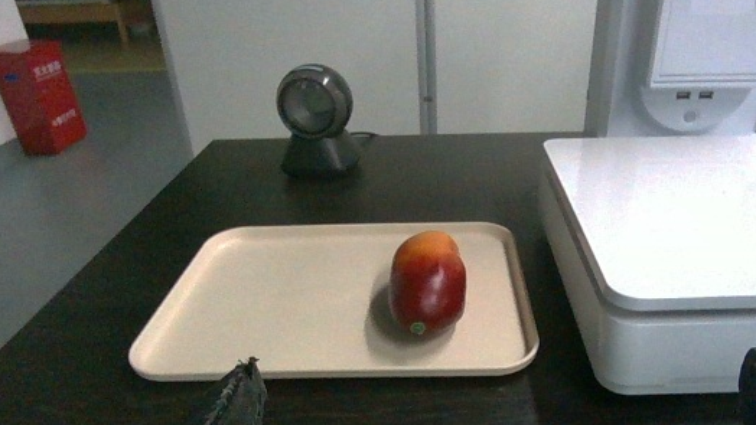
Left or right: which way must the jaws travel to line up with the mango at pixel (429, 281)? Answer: My answer: left.
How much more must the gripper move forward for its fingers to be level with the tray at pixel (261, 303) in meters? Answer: That'd be 0.331 metres.
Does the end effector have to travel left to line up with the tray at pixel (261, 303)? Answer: yes
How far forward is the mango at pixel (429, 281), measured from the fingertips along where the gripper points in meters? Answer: 0.283 metres or so.
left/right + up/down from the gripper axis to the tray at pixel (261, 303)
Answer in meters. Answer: It's 0.166 metres to the left and 0.217 metres down.
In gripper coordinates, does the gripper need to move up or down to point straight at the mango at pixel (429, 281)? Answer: It's down.
